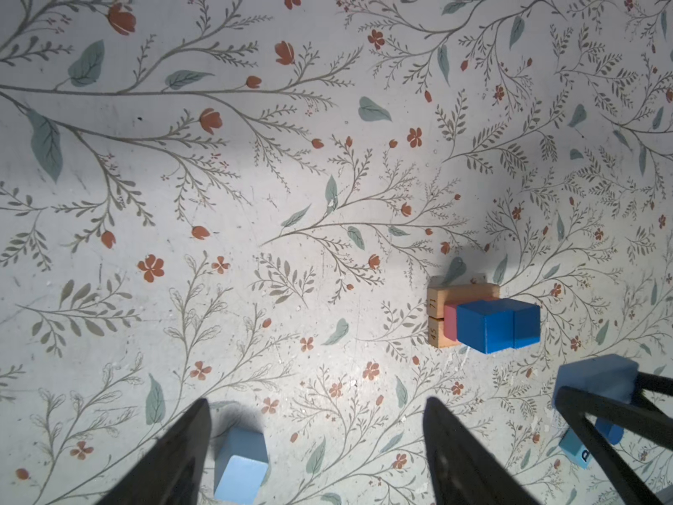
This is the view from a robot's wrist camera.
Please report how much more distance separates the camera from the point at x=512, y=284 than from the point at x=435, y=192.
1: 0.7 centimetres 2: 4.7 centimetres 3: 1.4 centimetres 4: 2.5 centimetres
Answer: 2: 4.7 centimetres
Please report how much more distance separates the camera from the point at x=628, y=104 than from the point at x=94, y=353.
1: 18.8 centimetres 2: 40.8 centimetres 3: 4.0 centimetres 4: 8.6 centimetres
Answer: 1: 18.8 centimetres
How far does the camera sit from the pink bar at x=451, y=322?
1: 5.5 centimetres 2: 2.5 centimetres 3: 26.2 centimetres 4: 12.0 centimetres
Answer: 3: 26.2 centimetres
